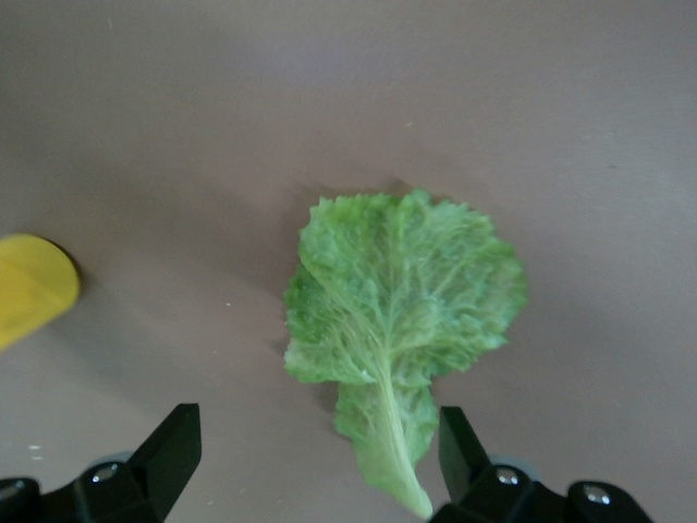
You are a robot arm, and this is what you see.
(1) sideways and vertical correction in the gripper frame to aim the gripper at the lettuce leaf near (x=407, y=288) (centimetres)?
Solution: Right: 3.8 cm, then up: 4.4 cm
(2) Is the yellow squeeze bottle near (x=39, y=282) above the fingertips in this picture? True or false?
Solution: True
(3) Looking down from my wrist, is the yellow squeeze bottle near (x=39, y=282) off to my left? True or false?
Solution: True
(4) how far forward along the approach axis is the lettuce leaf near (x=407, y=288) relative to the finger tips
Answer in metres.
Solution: Roughly 0.039 m
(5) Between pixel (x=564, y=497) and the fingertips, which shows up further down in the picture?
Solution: Pixel (x=564, y=497)
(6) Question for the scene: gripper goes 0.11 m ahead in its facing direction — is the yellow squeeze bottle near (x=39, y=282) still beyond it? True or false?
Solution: False
